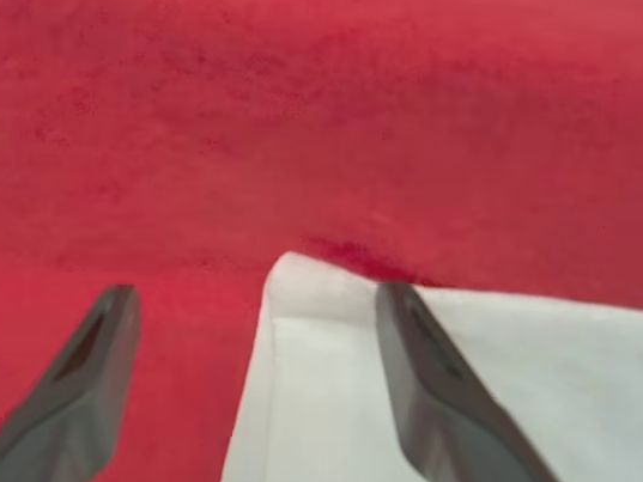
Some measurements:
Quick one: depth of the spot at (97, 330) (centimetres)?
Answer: 9.0 cm
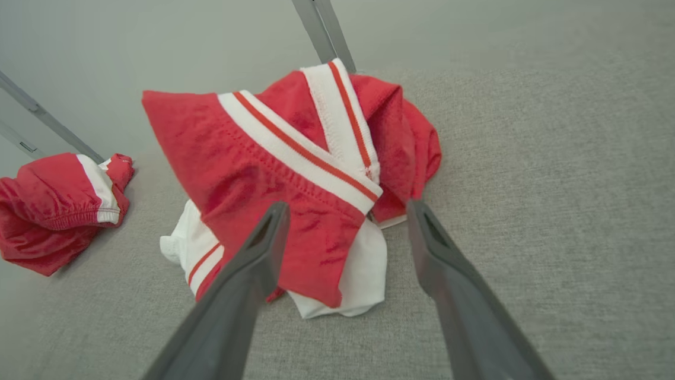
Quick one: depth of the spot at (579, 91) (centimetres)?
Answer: 20.4 cm
